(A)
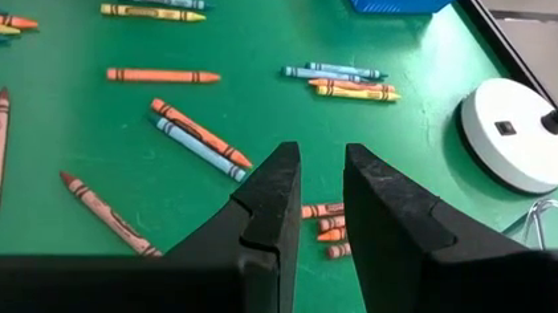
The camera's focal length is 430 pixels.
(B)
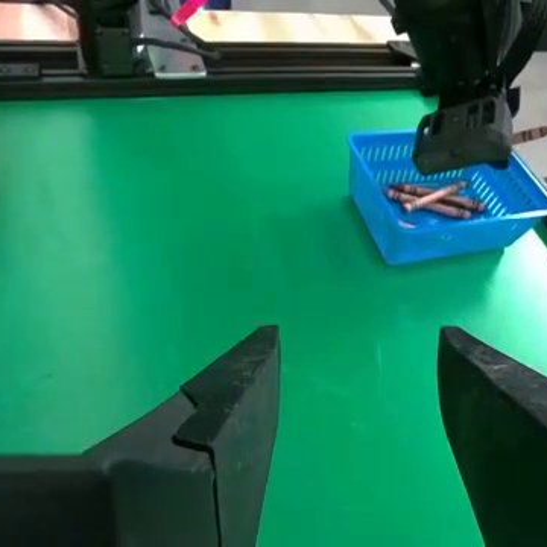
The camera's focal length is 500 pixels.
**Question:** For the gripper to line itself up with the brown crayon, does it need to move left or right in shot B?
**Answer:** Right

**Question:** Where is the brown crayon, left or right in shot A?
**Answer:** Left

